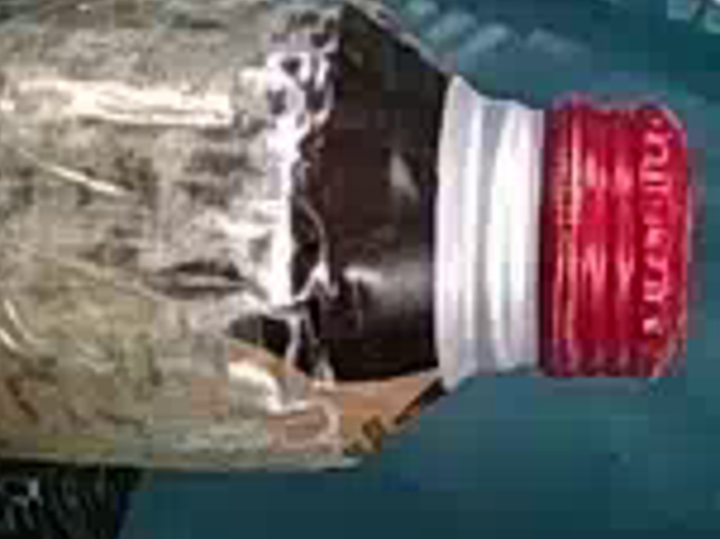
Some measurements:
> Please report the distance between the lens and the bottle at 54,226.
Roughly 137 millimeters.
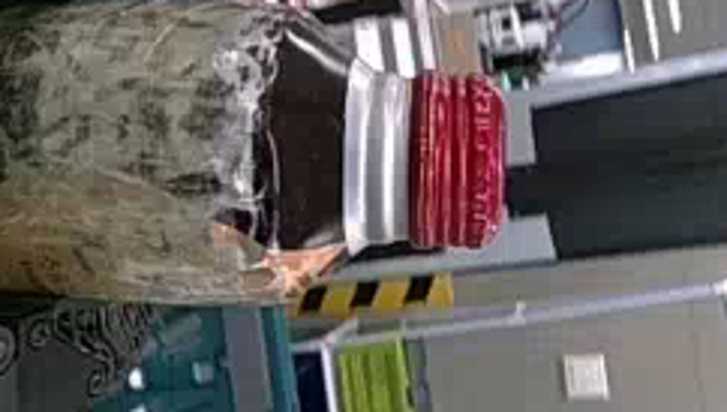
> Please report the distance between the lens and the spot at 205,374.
Roughly 475 millimeters.
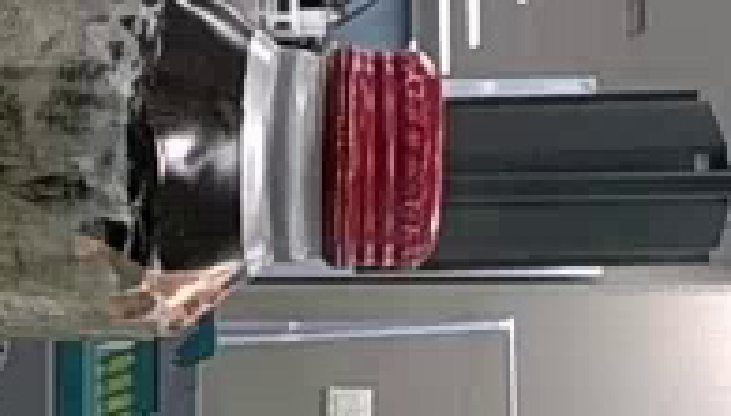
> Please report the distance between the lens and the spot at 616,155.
Roughly 1562 millimeters.
